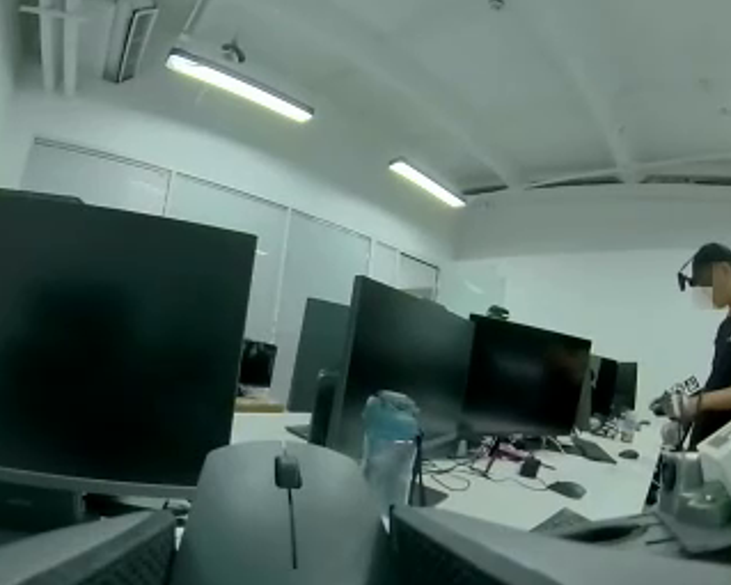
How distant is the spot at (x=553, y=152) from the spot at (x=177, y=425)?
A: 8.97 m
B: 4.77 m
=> B
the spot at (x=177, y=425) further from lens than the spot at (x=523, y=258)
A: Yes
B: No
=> B
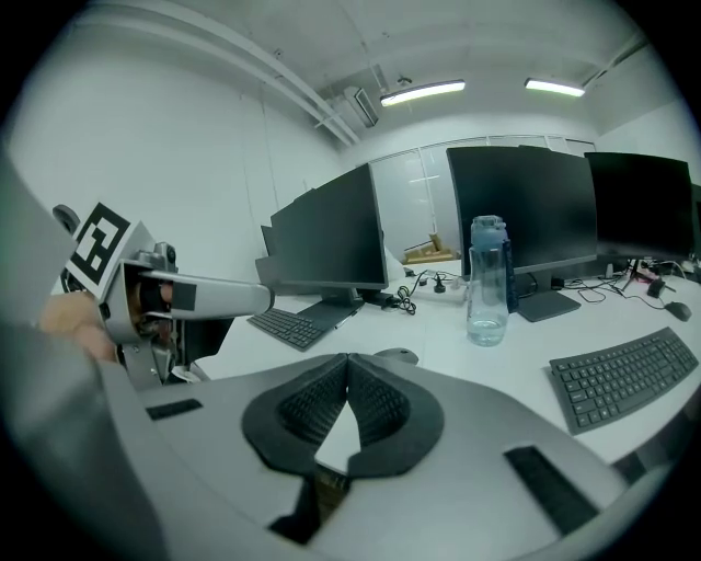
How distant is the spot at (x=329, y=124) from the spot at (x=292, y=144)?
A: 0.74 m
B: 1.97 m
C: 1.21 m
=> A
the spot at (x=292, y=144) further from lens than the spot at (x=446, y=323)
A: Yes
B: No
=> A
